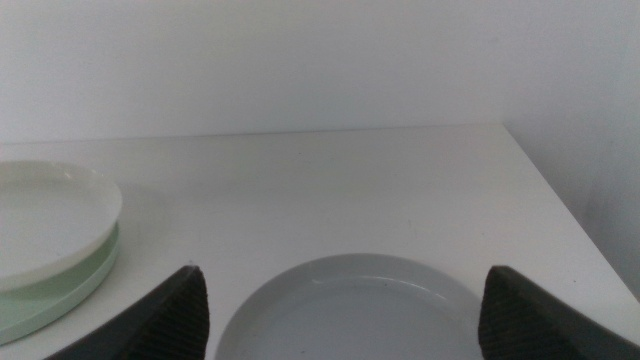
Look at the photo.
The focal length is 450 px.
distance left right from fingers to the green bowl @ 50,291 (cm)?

left: 22.7 centimetres

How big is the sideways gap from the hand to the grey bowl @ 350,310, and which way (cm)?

right: 1.5 centimetres

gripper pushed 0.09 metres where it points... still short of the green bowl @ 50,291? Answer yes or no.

yes

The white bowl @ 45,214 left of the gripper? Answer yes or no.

yes

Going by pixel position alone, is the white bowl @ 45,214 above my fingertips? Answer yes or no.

yes

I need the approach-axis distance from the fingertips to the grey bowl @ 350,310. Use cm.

18.6 centimetres

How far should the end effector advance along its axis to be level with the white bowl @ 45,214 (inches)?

12.5 inches

